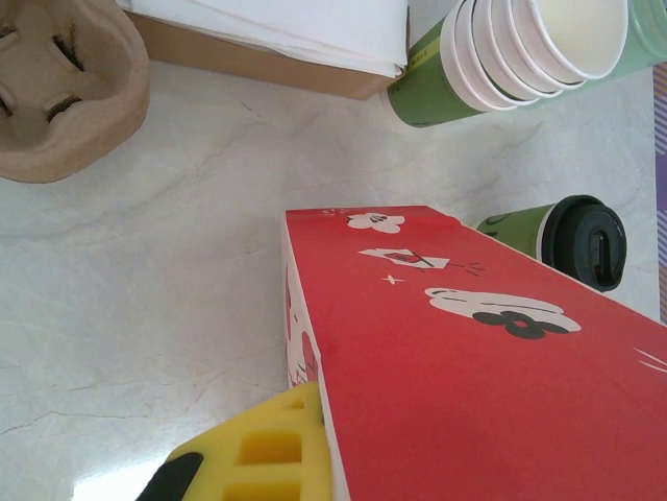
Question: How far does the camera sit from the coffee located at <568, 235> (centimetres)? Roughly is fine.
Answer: 32 cm

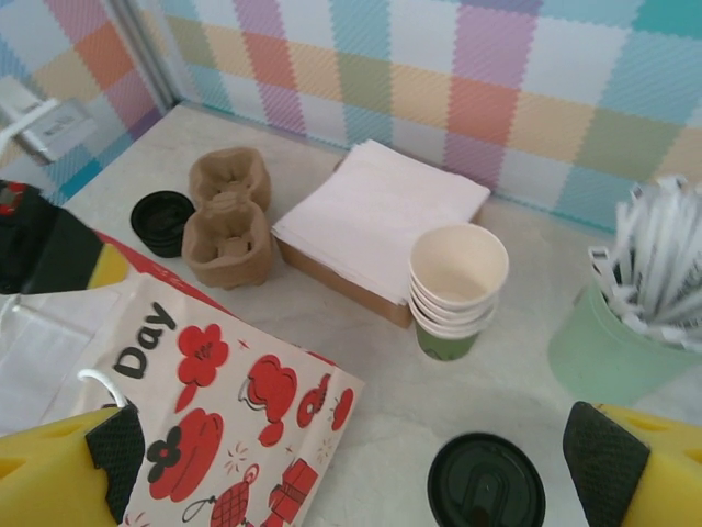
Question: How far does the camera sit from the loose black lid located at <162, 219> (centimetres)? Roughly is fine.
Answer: 64 cm

